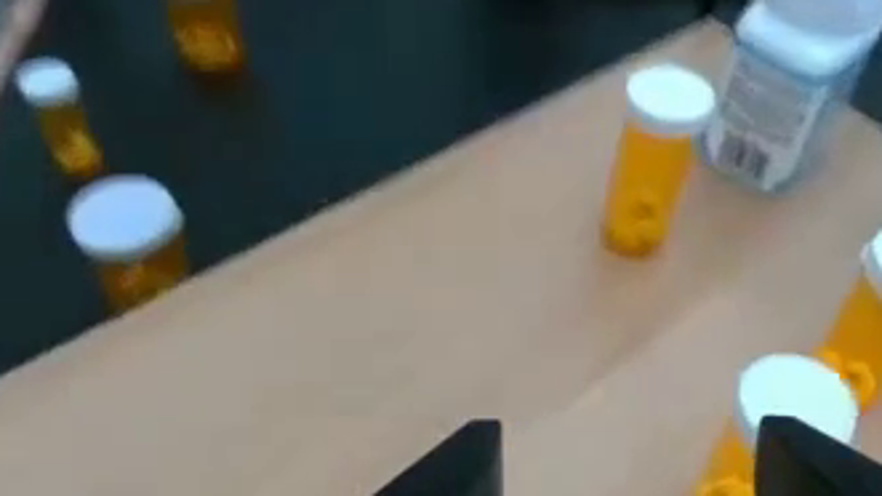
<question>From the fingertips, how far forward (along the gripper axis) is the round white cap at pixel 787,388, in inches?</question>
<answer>2.9</answer>
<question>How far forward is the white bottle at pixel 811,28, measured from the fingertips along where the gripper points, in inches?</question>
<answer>7.4</answer>
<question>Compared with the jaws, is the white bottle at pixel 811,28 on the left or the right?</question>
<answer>right</answer>
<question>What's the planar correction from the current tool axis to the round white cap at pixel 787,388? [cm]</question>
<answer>right: 4.2, down: 2.8</answer>
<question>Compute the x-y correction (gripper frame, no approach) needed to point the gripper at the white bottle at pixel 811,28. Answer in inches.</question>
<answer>right: 2.9, up: 1.6</answer>
